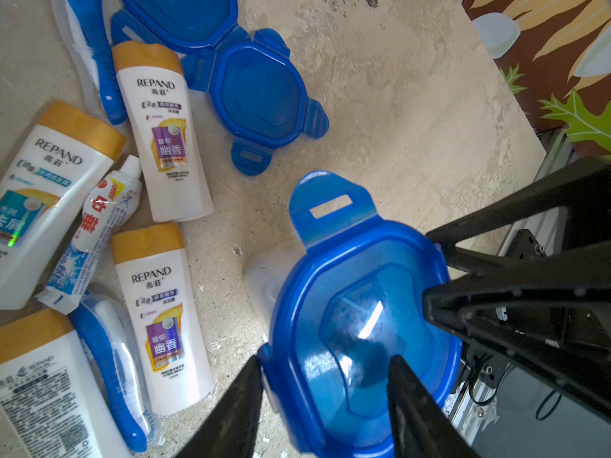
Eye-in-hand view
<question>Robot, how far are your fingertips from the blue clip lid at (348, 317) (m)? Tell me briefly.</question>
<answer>0.020 m, roughly.</answer>
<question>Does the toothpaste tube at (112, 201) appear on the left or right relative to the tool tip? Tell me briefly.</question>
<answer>Confirmed: left.</answer>
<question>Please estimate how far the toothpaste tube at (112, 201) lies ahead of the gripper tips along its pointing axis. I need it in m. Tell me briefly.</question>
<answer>0.102 m ahead.</answer>
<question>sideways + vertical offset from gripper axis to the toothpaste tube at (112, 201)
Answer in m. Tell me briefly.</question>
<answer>Go 0.146 m to the left and 0.023 m up.</answer>
